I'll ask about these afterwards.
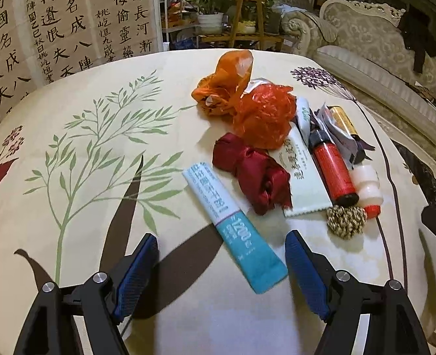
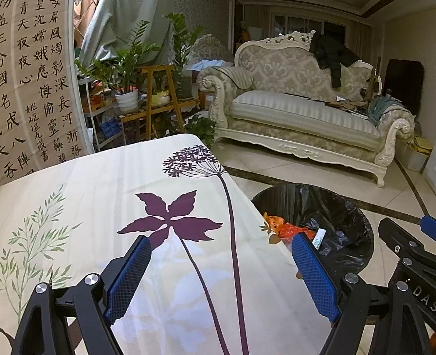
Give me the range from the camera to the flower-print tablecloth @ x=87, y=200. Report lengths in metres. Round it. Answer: 0.29 m.
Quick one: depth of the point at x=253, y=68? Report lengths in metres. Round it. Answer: 1.90 m.
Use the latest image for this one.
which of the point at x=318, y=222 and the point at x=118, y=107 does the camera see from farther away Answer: The point at x=118, y=107.
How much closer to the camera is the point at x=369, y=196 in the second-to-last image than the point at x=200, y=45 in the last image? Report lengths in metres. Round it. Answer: 2.78 m.
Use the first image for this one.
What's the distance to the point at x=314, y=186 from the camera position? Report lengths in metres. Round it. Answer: 0.14 m.
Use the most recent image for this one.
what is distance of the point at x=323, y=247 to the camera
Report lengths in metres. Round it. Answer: 0.35 m.
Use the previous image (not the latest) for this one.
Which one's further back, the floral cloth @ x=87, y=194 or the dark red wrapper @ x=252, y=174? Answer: The floral cloth.
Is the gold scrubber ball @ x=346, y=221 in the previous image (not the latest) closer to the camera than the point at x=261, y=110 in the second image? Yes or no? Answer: Yes.
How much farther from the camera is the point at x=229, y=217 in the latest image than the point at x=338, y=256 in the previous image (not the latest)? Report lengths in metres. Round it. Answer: 0.15 m.
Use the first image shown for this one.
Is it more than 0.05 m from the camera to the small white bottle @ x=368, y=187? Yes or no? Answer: Yes.
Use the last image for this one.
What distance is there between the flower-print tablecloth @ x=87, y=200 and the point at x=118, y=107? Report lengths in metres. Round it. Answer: 1.05 m.
